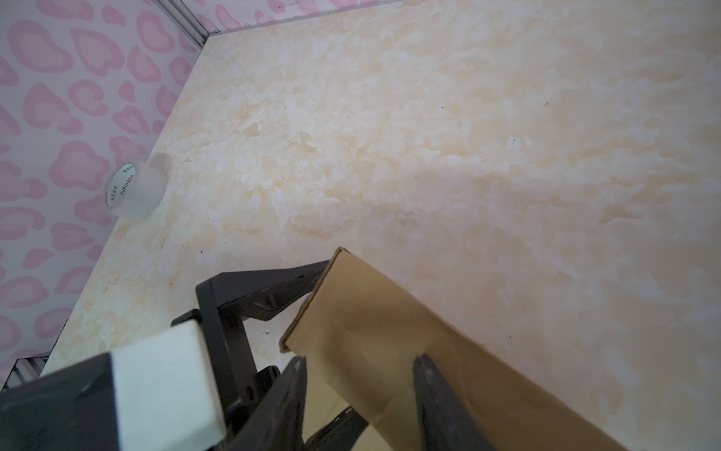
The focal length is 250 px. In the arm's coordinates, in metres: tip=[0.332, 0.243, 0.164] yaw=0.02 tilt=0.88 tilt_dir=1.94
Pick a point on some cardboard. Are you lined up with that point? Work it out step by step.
Cardboard: pixel (361, 329)
Where the gripper would land if lowered straight down: (363, 367)
Error right in the picture ≈ -0.001 m
Error up in the picture ≈ 0.014 m
Picture right, in the arm's axes = (cos(yaw), sin(yaw)) = (cos(0.02), sin(0.02)) = (1.000, 0.020)
Picture up, in the arm's axes = (-sin(yaw), cos(yaw)) = (-0.020, 1.000)
Move = error right × picture right + error up × picture up = -0.001 × (1.000, 0.020) + 0.014 × (-0.020, 1.000) = (-0.001, 0.014) m
Target = tip + move = (0.332, 0.243) + (-0.001, 0.014) = (0.331, 0.257) m
Distance to move = √((-0.001)² + 0.014²) = 0.014 m
Lined up (within 0.02 m)? 0.014 < 0.02, so yes
